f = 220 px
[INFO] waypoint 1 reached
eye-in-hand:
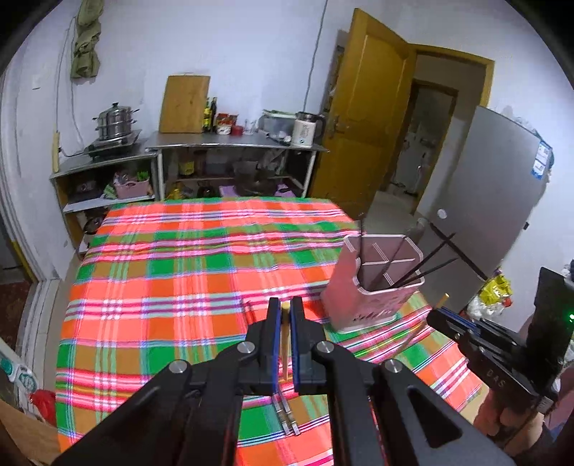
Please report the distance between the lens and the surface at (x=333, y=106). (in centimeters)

131 centimeters

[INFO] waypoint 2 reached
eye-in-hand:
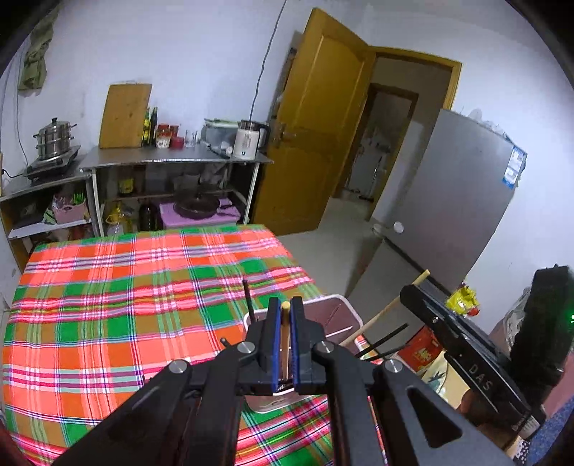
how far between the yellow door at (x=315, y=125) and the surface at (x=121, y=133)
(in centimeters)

137 centimeters

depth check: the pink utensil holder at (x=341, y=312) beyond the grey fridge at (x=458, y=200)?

No

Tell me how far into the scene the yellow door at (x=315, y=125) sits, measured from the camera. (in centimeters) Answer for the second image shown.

147 centimeters

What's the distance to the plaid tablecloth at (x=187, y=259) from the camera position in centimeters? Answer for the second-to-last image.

41 centimeters

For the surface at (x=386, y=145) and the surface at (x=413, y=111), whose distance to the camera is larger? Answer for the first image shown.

The surface at (x=413, y=111)

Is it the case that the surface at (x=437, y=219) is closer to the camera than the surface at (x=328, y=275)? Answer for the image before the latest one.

No

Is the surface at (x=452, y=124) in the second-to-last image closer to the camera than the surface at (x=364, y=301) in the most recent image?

No

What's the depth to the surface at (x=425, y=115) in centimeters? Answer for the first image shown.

251 centimeters

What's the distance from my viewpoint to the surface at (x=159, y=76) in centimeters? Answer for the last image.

93 centimeters

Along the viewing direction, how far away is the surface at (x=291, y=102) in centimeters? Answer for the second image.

125 centimeters

